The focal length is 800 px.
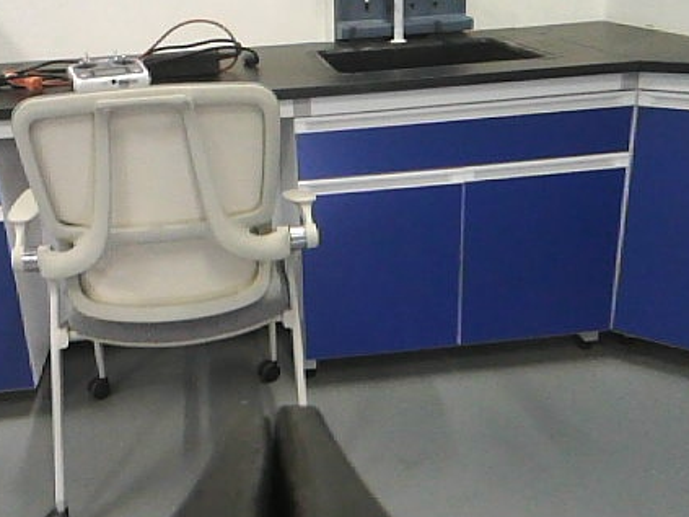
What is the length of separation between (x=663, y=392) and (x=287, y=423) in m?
2.030

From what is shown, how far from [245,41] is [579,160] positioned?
1022mm

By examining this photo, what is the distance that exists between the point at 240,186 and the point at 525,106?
795 mm

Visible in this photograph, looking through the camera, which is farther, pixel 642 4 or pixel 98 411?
pixel 642 4

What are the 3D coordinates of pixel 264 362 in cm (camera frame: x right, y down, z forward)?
(-20.9, 27.3, 208.0)

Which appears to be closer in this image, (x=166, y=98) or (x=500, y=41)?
(x=166, y=98)

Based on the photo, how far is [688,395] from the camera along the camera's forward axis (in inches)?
76.98

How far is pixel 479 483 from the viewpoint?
65.68 inches

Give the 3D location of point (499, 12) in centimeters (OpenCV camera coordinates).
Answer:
(46.4, -74.7, 249.8)

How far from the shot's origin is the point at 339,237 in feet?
6.162

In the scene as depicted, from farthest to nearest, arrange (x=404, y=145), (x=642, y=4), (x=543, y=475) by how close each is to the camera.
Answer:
(x=642, y=4), (x=404, y=145), (x=543, y=475)

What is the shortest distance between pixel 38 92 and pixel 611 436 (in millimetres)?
1472

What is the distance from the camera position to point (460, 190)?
1.892 meters

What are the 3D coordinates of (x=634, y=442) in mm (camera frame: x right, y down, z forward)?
(617, 396, 1795)

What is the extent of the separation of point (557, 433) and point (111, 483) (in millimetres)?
979

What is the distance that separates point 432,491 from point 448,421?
0.251m

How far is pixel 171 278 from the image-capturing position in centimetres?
141.0

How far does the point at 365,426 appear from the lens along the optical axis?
6.107ft

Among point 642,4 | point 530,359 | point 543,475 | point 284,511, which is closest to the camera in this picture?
point 284,511

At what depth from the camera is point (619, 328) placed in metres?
2.114

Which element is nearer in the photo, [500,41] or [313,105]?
[313,105]

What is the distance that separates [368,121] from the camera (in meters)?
1.784

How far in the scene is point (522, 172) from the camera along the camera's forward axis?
1906mm
